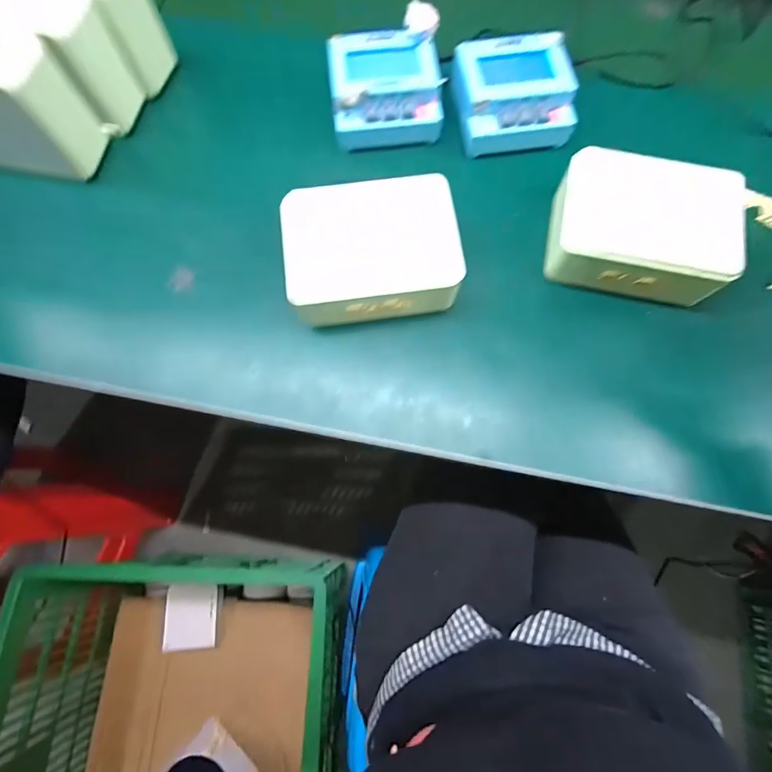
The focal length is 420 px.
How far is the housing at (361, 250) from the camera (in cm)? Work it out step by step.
Edge pixels: (282, 261), (461, 239)
Physical size ~ 15.7 cm
Size in pixels = sqrt((461 - 282)**2 + (261 - 239)**2) = 180 px
Depth = focal length * physical size / size in pixels = 420 * 15.7 / 180 = 36.6 cm
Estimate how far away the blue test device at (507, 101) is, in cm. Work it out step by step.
Edge pixels: (451, 88), (578, 88)
Physical size ~ 12.8 cm
Size in pixels = 578 - 451 = 127 px
Depth = focal length * physical size / size in pixels = 420 * 12.8 / 127 = 42.3 cm
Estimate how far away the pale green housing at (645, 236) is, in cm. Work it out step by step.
Edge pixels: (551, 210), (746, 245)
Physical size ~ 17.4 cm
Size in pixels = sqrt((746 - 551)**2 + (245 - 210)**2) = 198 px
Depth = focal length * physical size / size in pixels = 420 * 17.4 / 198 = 36.9 cm
